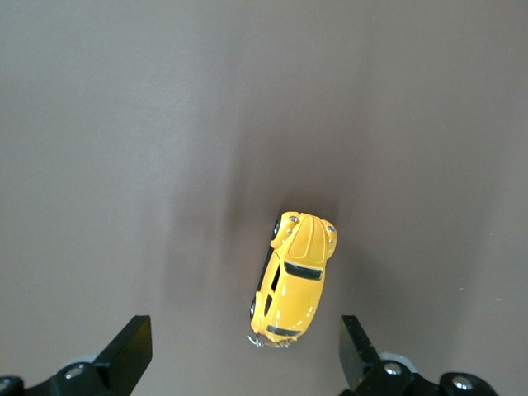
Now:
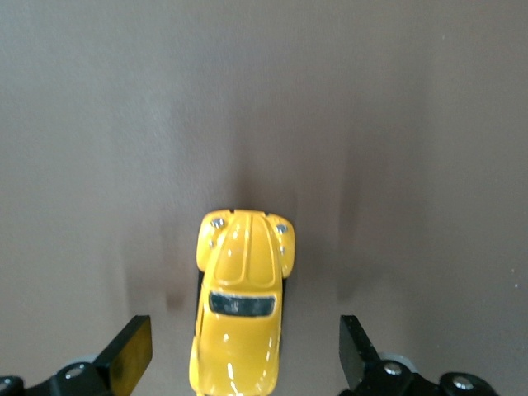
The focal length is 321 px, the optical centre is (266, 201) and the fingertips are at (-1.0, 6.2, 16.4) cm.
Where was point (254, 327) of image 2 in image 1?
[308, 284]
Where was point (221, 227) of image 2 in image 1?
[296, 222]
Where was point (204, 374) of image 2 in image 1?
[272, 310]
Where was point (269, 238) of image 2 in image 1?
[323, 233]
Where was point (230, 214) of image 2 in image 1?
[299, 214]
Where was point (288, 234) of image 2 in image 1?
[334, 233]
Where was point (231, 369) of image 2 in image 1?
[291, 308]
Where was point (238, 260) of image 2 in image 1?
[304, 244]
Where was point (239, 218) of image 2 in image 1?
[306, 218]
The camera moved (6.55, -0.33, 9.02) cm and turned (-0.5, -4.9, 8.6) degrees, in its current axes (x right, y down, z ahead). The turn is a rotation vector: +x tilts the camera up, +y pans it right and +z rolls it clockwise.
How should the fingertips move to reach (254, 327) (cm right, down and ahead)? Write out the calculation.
In image 1: (308, 284)
Lens distortion: small
Without the rotation = (308, 284) rotated by (0.5, 4.9, -8.6) degrees = (348, 273)
Shift in x = 348 - 254 = 94 px
Pixels from centre = 348 - 266 = 82 px
Depth = (focal length × move right - pixels from centre × move ahead) / shift = (321 × 6.55 - 82 × 9.02) / 94 = (2102.55 - 739.64) / 94 = 1362.91 / 94 = 14.5 cm
Right of the camera = (x - centre x) × depth / focal length = (254 - 266) × 14.5 / 321 = -0.5 cm
Down from the camera = (y - centre y) × depth / focal length = (327 - 201) × 14.5 / 321 = 5.7 cm
From the fingertips = (right, down, depth) - fingertips = (-0.5, 5.7, 14.5) - (-1.0, 6.2, 16.4) = (0.5, -0.5, -1.9) cm
Between the fingers? yes
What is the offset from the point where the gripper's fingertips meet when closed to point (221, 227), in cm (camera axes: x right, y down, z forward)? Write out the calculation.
In image 1: (296, 222)
Lens distortion: small
Without the rotation = (296, 222) rotated by (0.5, 4.9, -8.6) degrees = (327, 213)
Shift in x = 327 - 221 = 106 px
Pixels from centre = 327 - 266 = 61 px
Depth = (focal length × move right - pixels from centre × move ahead) / shift = (321 × 6.55 - 61 × 9.02) / 106 = (2102.55 - 550.22) / 106 = 1552.33 / 106 = 14.6 cm
Right of the camera = (x - centre x) × depth / focal length = (221 - 266) × 14.6 / 321 = -2.0 cm
Down from the camera = (y - centre y) × depth / focal length = (227 - 201) × 14.6 / 321 = 1.2 cm
From the fingertips = (right, down, depth) - fingertips = (-2.0, 1.2, 14.6) - (-1.0, 6.2, 16.4) = (-1.0, -5.0, -1.8) cm
Between the fingers? no
